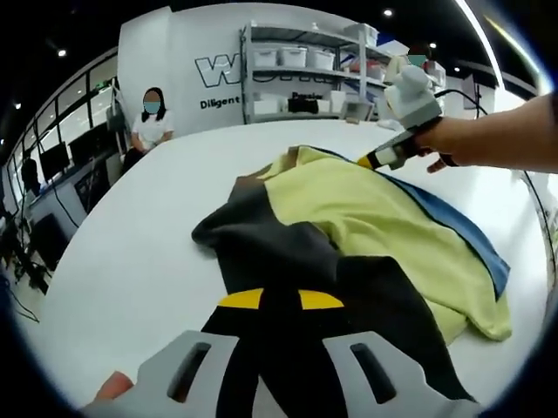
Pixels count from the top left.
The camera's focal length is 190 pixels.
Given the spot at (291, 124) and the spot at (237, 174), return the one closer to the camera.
the spot at (237, 174)

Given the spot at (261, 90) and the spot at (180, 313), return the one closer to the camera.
the spot at (180, 313)

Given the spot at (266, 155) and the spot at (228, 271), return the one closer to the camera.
the spot at (228, 271)

